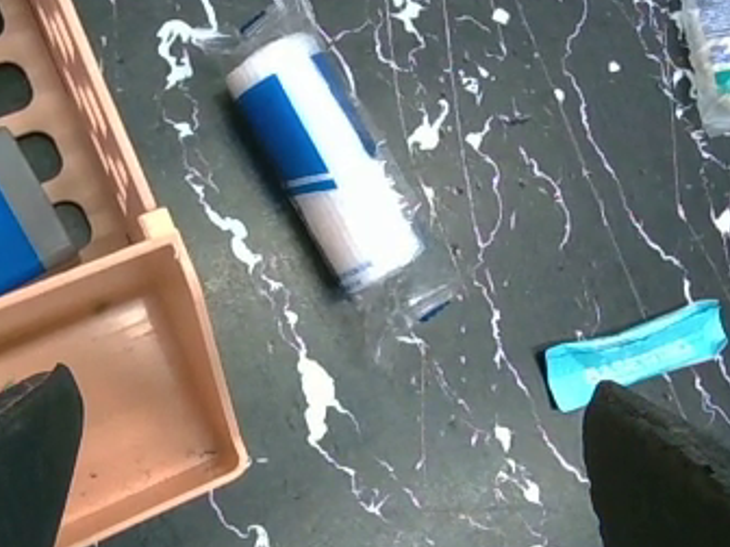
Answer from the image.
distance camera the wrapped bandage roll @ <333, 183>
26.4 cm
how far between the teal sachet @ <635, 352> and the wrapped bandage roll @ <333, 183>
13.3 cm
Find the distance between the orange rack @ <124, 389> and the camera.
26.4 cm
